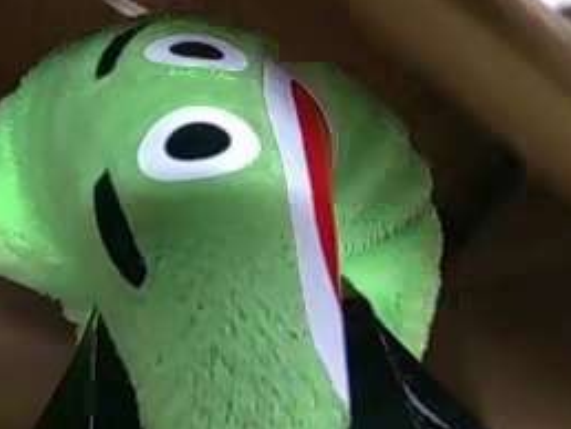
The spot at pixel (266, 392) further away than the spot at pixel (136, 80)?
Answer: no
What is the distance between the spot at pixel (266, 392) and the spot at pixel (136, 343), measured point to point, in cm?
Answer: 1.2 cm
Say the depth of the spot at pixel (153, 215). (Unit: cm)
Answer: 8.1 cm
Between the spot at pixel (341, 319) and the spot at pixel (173, 27), what's the distance, in cm?
Answer: 6.7 cm
What's the range from the camera to the spot at pixel (136, 343), in cm?
Answer: 7.1 cm
Is the spot at pixel (78, 381) nearer to the point the photo was taken from than the spot at pixel (173, 27)?
Answer: yes
